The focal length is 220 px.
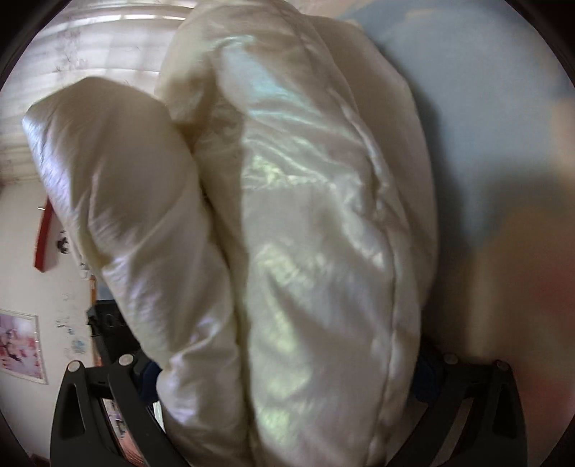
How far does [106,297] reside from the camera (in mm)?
226

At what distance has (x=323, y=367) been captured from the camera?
0.155ft

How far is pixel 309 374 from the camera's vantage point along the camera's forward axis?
0.047m

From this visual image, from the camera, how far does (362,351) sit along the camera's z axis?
49 millimetres

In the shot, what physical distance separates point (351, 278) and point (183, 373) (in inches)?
2.15

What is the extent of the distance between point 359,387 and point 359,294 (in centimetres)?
2.5

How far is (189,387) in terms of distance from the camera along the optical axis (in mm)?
51

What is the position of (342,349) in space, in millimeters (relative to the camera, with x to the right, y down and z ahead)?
(13, 25, 49)

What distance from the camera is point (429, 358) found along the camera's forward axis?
6.4 centimetres

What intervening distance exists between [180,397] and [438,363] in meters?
0.090

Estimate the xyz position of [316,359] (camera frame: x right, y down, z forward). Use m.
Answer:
(0.007, 0.027, 0.048)

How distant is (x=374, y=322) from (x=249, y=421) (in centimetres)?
5.5

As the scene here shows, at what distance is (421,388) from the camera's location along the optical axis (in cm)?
6.0

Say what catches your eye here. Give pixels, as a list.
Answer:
- curtained window (90, 47)
- bedspread (484, 107)

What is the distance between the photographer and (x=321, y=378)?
0.047 meters
